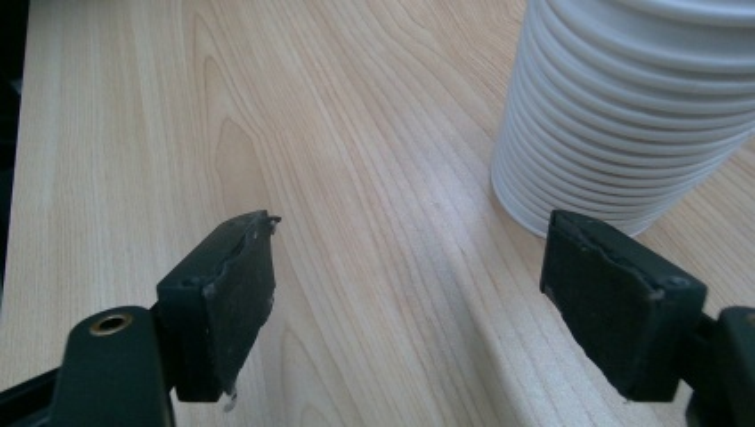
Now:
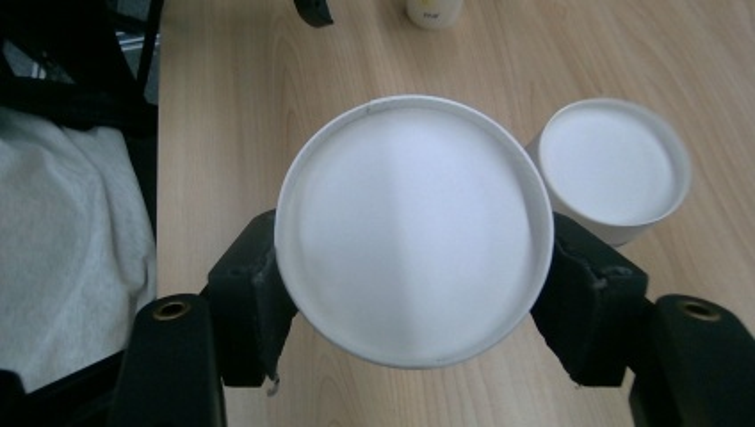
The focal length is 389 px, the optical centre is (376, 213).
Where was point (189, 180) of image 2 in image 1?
[62, 175]
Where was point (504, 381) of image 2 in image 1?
hidden
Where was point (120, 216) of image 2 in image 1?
out of view
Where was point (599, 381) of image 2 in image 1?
on the gripper
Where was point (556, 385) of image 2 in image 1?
out of view
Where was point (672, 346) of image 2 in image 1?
on the gripper
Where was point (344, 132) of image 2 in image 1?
moved
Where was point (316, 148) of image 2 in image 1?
moved
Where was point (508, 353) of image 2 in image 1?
hidden
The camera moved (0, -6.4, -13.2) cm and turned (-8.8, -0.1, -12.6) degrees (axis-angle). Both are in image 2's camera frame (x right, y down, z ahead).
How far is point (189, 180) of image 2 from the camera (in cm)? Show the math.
In image 1: (62, 175)
Lens distortion: small
Without the rotation = (62, 175) rotated by (8.8, 0.1, 12.6) degrees = (73, 43)
Parallax in y = 43 - 180 = -137 px
Pixels from centre = 43 - 213 = -170 px
Depth = (focal length · move down - pixels from centre · move ahead) / parallax = (389 · (-6.4) - (-170) · (-13.2)) / (-137) = (-2489.6 - 2244) / (-137) = -4733.6 / (-137) = 34.6 cm
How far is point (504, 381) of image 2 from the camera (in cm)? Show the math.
In image 1: hidden, so can't triangulate
Estimated depth ≈ 27.4 cm
